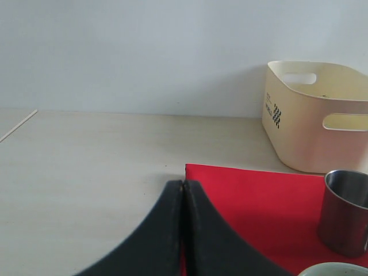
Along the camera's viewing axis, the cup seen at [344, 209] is 31.5 cm out.
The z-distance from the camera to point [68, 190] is 43.8 cm.
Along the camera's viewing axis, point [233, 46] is 62.9 cm out.
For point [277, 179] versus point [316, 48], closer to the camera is point [277, 179].
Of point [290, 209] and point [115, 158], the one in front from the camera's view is point [290, 209].
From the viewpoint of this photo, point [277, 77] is 53.5 cm away.
